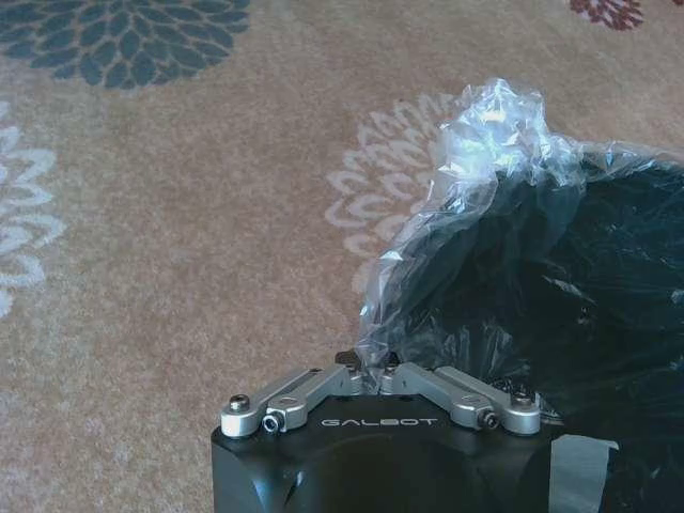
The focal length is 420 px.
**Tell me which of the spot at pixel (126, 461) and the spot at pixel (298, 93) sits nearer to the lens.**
The spot at pixel (126, 461)

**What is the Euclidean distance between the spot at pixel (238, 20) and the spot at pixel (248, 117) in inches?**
7.7 in

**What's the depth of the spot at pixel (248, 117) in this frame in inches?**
22.8 in

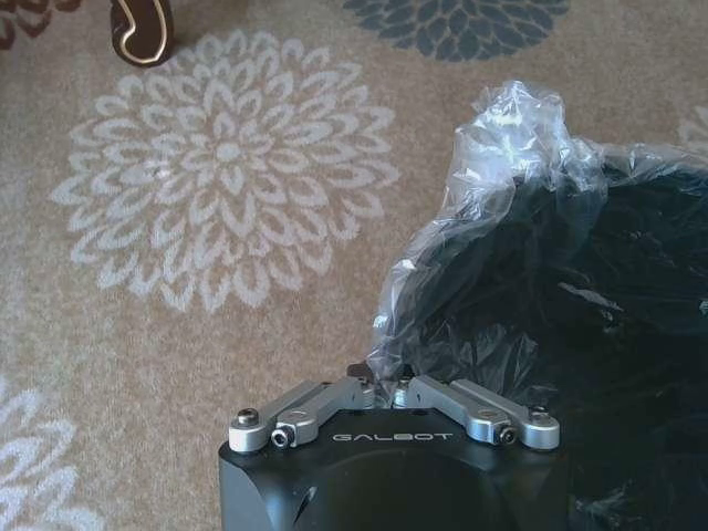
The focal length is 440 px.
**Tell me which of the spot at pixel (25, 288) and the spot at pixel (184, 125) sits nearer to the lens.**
The spot at pixel (25, 288)

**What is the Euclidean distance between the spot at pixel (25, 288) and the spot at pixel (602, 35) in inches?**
33.8 in

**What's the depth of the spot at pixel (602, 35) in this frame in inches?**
25.6 in

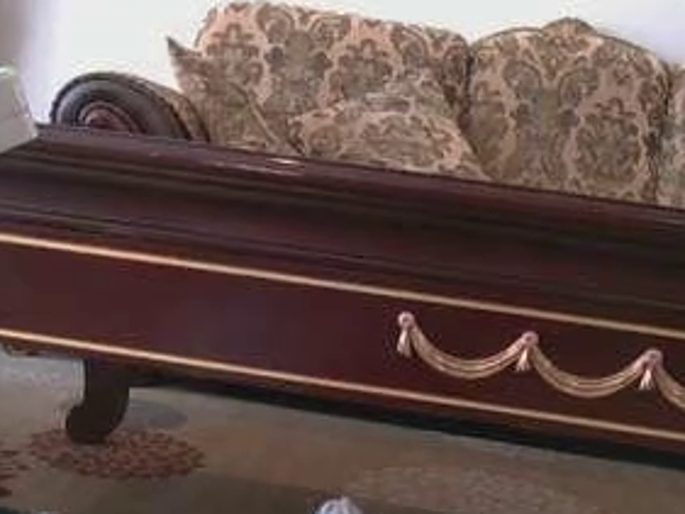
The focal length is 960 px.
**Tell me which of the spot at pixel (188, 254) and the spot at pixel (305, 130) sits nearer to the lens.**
The spot at pixel (188, 254)

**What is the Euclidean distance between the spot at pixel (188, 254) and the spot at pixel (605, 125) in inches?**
74.8 in

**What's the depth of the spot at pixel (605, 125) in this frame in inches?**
100.7 in

